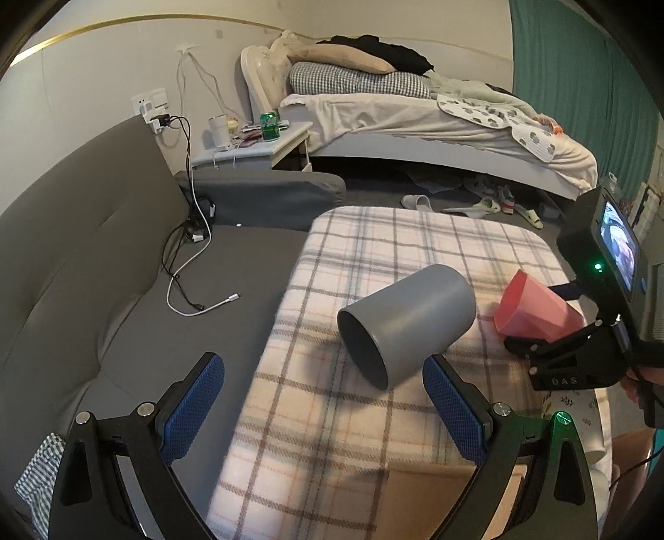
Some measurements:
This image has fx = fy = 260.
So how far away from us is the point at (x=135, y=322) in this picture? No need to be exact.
around 52 centimetres
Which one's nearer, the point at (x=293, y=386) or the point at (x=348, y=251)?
the point at (x=293, y=386)
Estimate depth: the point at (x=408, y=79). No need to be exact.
around 104 centimetres
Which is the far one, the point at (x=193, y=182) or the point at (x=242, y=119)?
the point at (x=242, y=119)
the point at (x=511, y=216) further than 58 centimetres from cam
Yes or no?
yes
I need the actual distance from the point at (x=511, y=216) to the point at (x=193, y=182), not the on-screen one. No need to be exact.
around 166 centimetres
